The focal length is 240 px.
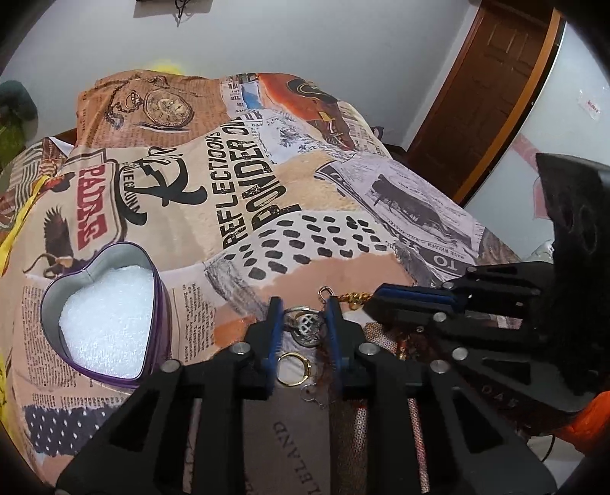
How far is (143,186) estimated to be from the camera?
0.631ft

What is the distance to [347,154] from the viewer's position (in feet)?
1.184

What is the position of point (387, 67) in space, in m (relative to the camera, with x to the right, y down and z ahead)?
(0.613, -1.328, 1.295)

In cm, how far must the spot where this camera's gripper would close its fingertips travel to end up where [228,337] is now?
4.7

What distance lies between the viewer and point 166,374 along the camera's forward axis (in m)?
0.059

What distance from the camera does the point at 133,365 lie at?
90mm

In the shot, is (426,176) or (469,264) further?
(426,176)

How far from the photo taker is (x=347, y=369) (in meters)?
0.072

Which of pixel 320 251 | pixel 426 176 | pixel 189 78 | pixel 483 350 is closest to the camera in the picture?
pixel 483 350

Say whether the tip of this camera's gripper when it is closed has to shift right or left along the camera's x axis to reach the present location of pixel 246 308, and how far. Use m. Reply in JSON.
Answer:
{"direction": "left", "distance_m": 0.032}

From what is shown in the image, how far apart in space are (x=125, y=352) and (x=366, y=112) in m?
1.978

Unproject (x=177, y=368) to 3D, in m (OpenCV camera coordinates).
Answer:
(-0.044, 0.042, 0.063)

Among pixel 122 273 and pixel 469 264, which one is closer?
pixel 122 273

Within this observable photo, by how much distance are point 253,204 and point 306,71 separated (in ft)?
4.690

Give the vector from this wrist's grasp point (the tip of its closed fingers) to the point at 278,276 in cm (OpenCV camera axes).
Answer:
(-1.6, -1.6, 1.0)

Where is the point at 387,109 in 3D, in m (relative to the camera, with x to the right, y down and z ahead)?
(0.689, -1.146, 1.638)

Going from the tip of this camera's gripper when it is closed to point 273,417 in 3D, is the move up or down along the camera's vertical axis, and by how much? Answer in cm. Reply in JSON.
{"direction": "down", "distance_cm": 4.7}

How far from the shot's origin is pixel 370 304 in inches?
5.46

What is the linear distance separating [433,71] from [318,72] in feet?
3.677

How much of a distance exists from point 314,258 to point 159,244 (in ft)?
0.433

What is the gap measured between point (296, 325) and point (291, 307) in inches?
0.44

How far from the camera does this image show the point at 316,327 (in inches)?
4.94

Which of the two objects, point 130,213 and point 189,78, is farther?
point 189,78

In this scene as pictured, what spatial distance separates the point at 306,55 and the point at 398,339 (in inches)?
60.76

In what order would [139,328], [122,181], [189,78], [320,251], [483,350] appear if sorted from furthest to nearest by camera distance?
[189,78]
[122,181]
[320,251]
[139,328]
[483,350]

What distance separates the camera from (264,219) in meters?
0.184

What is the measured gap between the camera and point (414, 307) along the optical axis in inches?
4.68
